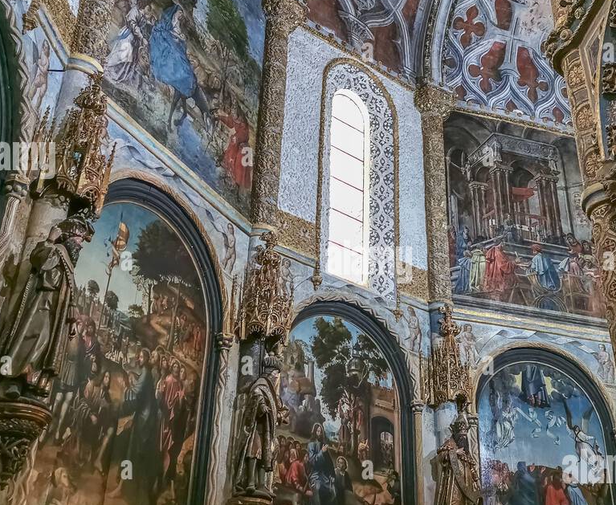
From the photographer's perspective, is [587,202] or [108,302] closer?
[587,202]

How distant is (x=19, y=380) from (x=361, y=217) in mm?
9678

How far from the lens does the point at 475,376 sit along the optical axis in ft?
50.1

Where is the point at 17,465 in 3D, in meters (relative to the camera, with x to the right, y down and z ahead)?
(-2.84, 2.09, 7.29)

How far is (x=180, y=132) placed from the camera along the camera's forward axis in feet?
40.5

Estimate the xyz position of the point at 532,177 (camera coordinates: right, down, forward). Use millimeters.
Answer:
(5797, -1932, 18605)

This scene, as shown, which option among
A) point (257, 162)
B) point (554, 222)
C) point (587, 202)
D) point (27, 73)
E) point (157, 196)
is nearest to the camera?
point (587, 202)

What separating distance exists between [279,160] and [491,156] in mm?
6786

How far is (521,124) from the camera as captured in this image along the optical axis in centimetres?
1914

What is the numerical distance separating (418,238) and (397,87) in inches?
168

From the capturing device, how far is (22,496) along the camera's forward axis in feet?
25.7

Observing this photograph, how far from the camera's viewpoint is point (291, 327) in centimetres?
1328

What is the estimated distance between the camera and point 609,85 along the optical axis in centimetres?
697

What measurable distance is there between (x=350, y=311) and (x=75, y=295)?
6887 mm

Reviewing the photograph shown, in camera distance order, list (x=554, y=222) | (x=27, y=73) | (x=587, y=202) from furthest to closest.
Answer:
(x=554, y=222)
(x=27, y=73)
(x=587, y=202)

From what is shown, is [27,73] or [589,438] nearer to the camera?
[27,73]

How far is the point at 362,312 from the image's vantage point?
14536mm

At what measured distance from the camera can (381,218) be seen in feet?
53.3

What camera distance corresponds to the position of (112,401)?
971 cm

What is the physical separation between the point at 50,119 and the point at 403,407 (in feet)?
27.7

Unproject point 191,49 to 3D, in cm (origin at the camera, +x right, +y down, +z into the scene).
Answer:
(-199, -351, 1313)

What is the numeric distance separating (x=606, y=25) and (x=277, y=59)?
9.35 meters

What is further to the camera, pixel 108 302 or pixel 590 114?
pixel 108 302
